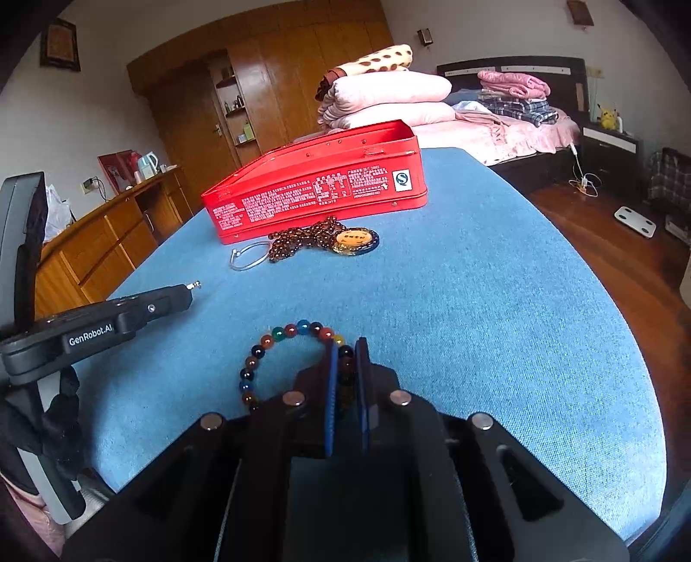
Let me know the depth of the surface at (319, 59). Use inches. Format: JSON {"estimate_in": 101.3}
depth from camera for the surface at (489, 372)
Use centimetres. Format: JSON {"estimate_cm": 9.9}
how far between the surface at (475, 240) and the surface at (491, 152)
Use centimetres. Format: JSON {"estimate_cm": 123.6}
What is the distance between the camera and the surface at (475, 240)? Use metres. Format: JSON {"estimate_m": 0.179}
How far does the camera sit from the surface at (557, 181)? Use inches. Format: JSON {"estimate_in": 52.6}
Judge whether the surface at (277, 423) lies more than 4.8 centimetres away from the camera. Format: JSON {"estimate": true}
